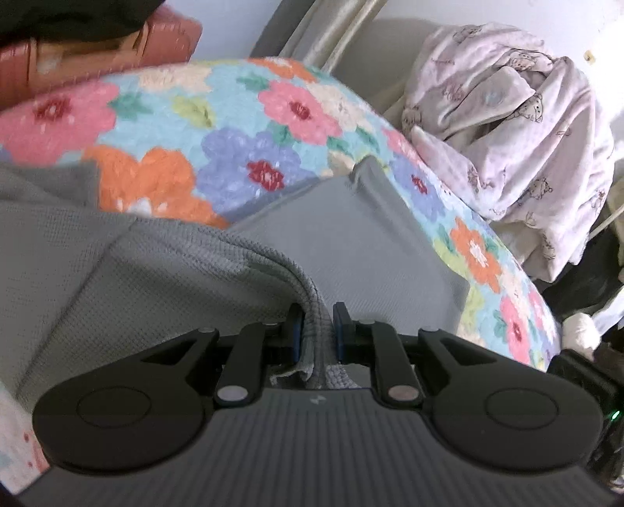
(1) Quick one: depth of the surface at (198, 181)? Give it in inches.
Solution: Depth: 9.8 in.
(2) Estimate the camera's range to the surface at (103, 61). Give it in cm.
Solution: Looks like 25.3 cm.
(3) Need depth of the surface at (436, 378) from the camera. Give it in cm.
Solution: I'd estimate 7.2 cm.
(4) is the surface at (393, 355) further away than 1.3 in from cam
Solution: yes
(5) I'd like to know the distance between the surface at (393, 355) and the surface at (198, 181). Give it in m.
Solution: approx 0.234 m
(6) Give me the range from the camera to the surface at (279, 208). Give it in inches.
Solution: About 10.9 in from the camera.
